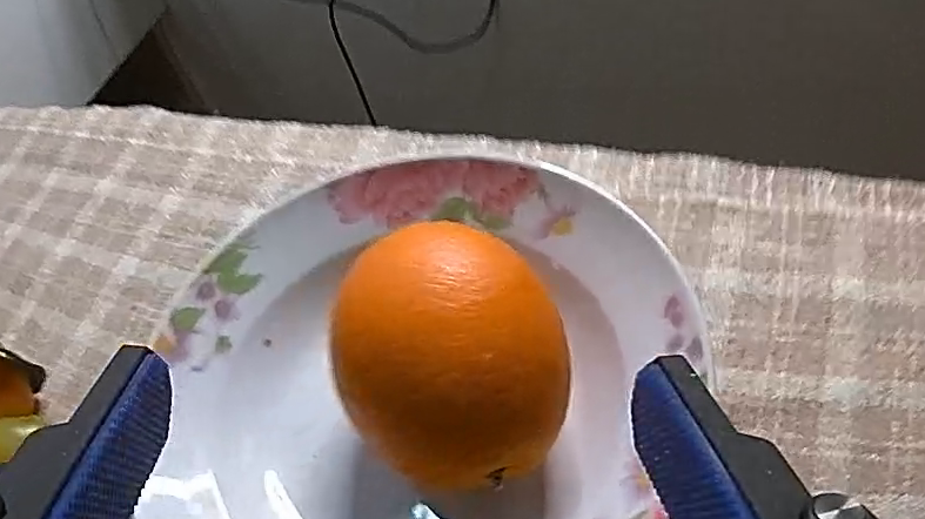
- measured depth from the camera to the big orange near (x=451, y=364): 16.5 centimeters.
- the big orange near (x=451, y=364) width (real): 5.9 centimeters.
